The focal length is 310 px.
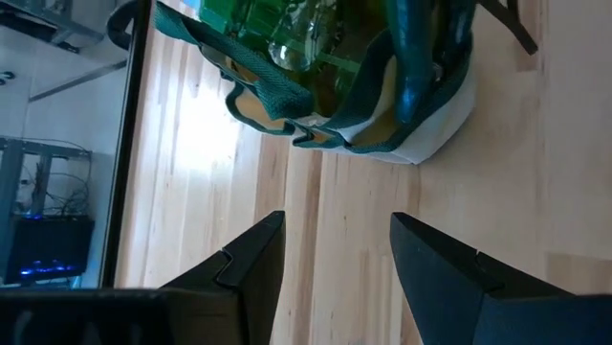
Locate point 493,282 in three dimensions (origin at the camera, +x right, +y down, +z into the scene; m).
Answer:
(0.036, 0.021, 0.060)

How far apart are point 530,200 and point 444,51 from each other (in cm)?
13.7

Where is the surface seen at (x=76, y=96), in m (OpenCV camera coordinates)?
(-2.455, -0.834, 3.238)

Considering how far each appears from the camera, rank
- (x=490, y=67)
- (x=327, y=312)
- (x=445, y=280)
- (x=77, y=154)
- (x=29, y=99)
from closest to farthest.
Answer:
1. (x=445, y=280)
2. (x=490, y=67)
3. (x=327, y=312)
4. (x=77, y=154)
5. (x=29, y=99)

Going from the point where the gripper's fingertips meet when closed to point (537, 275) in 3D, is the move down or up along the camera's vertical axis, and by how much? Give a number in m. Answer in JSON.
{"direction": "down", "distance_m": 0.049}

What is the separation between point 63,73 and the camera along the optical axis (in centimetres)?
352.7

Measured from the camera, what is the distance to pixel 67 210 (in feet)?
8.903

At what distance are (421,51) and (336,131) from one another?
0.179 ft

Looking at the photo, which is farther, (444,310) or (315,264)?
(315,264)

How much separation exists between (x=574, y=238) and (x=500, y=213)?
0.043 meters

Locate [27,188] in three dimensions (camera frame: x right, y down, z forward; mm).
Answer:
(-2398, 110, 2613)

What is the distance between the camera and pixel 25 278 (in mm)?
2264

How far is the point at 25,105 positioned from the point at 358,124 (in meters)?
5.457

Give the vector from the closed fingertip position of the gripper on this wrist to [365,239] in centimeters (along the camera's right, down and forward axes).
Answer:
(4.2, 3.9, 17.1)

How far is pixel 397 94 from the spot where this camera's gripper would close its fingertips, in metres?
0.082

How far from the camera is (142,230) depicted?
498mm

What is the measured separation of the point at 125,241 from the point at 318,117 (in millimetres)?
508

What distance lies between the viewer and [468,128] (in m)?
0.244

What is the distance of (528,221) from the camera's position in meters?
0.214

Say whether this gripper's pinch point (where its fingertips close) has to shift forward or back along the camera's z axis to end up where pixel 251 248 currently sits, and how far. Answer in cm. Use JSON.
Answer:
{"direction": "back", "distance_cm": 3.3}

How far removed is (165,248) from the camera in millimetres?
455

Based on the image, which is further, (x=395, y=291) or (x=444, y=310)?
(x=395, y=291)

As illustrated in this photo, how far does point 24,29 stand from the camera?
3.088 metres

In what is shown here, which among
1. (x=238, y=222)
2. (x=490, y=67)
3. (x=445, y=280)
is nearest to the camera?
(x=445, y=280)

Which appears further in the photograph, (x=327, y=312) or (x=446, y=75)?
(x=327, y=312)

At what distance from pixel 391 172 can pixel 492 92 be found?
9.9 cm

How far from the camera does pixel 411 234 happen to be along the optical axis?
86mm
